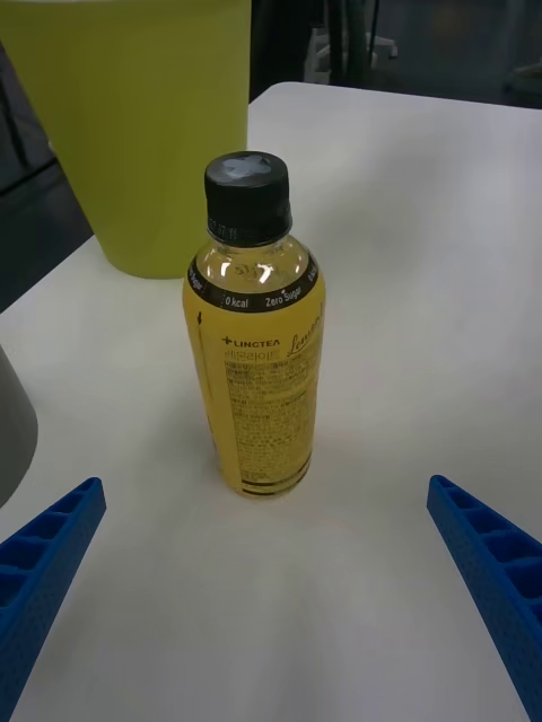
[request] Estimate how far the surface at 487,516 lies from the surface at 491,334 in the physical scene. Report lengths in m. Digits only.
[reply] 0.300
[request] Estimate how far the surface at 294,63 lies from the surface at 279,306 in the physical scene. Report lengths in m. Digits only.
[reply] 1.433
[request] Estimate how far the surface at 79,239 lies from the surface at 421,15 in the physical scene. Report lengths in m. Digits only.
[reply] 4.128
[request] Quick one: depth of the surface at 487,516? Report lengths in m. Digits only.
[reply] 0.124
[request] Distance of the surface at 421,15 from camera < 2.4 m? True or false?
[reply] False.
